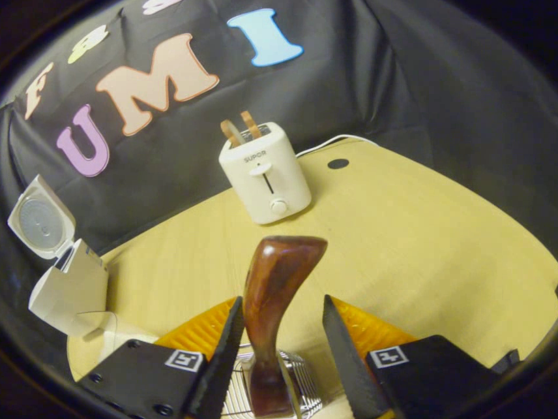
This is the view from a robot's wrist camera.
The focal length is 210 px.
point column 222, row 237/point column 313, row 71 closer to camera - point column 222, row 237
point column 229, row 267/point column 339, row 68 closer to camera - point column 229, row 267
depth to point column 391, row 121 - 62.1 centimetres
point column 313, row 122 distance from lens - 62.0 centimetres
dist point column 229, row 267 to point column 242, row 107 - 53.5 centimetres
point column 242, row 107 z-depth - 57.9 centimetres
